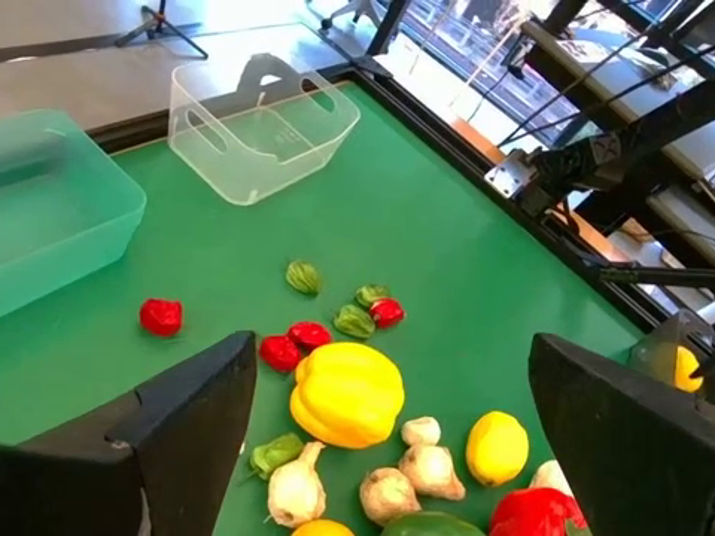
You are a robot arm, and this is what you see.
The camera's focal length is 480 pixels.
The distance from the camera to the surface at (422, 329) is 52.4 centimeters.
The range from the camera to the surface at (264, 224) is 51.1 centimeters.
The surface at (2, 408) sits 30.0 centimeters from the camera.
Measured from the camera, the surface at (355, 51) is 296.6 centimeters away.
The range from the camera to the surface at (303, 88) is 62.3 centimeters.
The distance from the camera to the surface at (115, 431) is 6.1 centimeters.
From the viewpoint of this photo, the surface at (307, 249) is 51.7 centimeters away.
